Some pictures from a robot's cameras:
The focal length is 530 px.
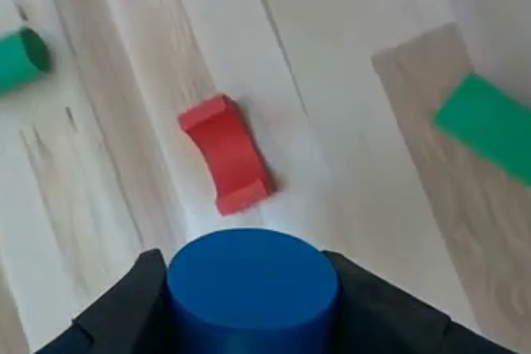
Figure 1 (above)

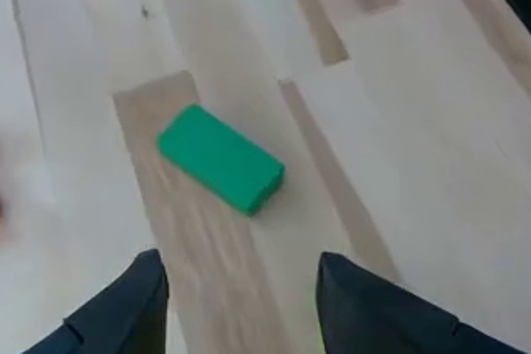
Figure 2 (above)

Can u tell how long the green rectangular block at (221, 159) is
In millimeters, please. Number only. 64
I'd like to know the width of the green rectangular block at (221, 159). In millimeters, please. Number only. 32
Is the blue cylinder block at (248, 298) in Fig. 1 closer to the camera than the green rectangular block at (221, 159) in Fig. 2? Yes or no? yes
